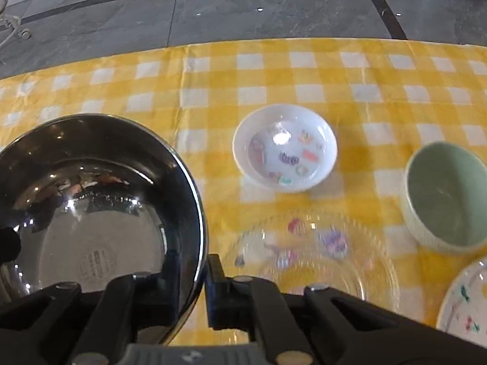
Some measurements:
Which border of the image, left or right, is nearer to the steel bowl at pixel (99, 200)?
left

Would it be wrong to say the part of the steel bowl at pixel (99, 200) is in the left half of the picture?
no

